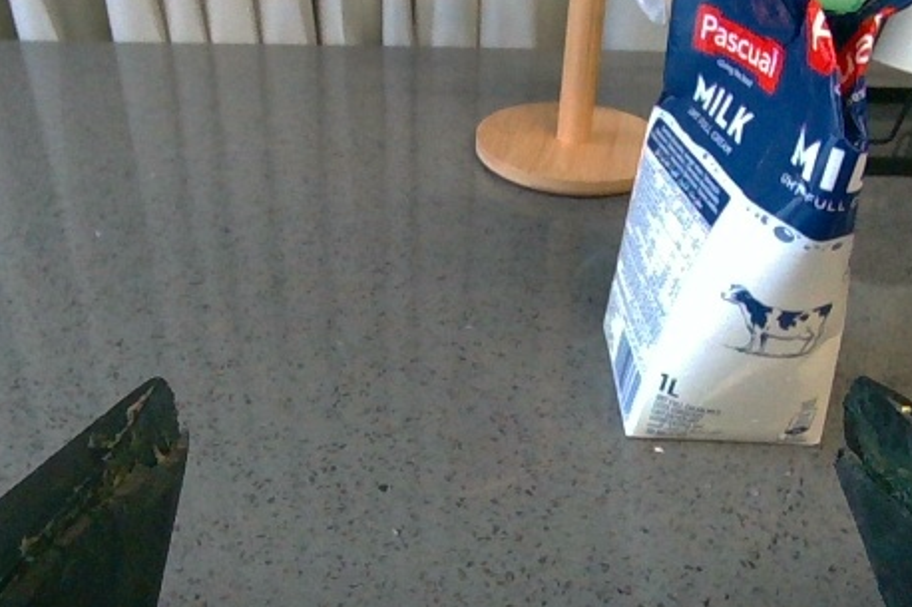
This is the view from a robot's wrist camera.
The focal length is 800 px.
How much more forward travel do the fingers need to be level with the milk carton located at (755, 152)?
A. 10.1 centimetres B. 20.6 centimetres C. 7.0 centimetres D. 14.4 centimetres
D
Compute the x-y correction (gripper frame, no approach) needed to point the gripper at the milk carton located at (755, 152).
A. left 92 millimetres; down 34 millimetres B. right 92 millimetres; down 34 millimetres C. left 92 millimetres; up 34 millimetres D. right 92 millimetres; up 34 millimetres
B
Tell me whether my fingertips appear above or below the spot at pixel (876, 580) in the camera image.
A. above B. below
A
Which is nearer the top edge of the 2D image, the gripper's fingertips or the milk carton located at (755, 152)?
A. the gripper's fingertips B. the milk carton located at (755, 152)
B
